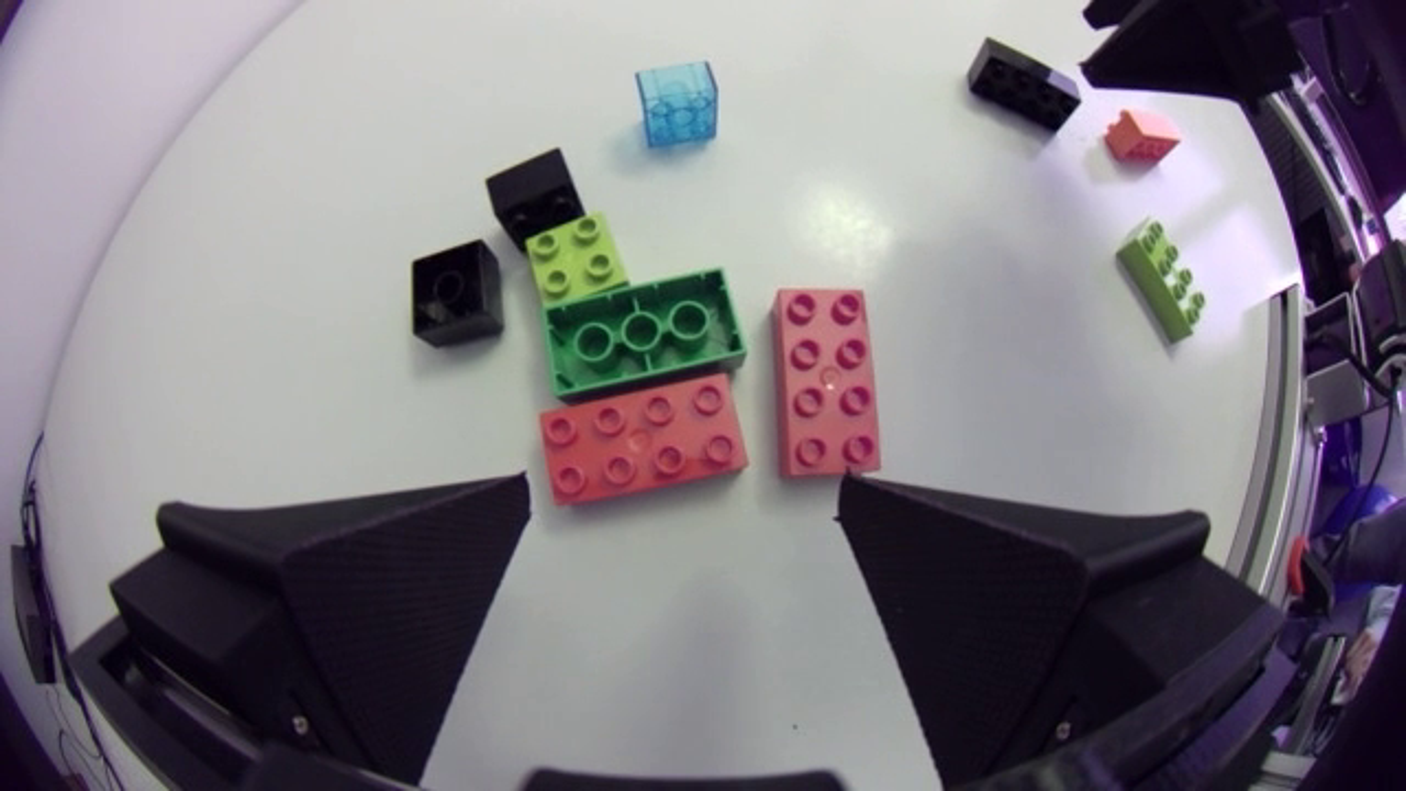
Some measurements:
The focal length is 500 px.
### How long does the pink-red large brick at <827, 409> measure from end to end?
6.1 centimeters

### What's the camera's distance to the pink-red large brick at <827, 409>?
15.4 centimeters

